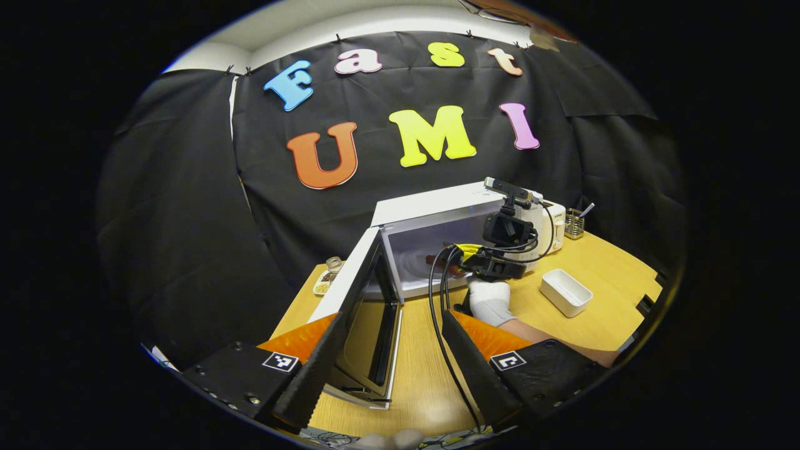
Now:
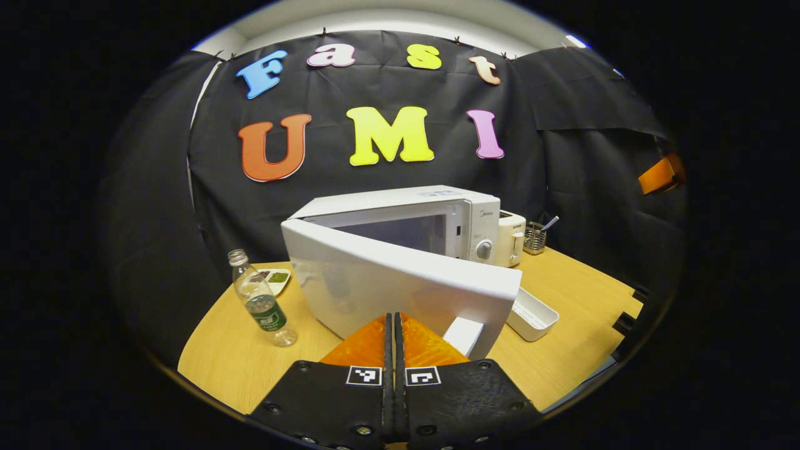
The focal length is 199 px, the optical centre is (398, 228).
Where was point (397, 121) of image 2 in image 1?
[438, 121]
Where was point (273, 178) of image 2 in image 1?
[331, 185]
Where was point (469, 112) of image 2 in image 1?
[501, 106]
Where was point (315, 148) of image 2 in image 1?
[366, 153]
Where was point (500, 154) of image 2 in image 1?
[536, 144]
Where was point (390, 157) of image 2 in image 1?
[437, 156]
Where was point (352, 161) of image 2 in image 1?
[403, 163]
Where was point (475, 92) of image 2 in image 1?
[502, 85]
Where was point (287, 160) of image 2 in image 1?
[341, 167]
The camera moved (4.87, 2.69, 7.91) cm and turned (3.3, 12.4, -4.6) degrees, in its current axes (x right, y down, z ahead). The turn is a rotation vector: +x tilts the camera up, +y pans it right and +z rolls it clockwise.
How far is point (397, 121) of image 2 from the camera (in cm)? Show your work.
Same point in image 1: (438, 121)
Lens distortion: too large to triangulate
Depth by eye ≈ 71.5 cm
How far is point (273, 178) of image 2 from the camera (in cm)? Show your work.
Same point in image 1: (331, 185)
Lens distortion: too large to triangulate
Depth by eye ≈ 62.8 cm
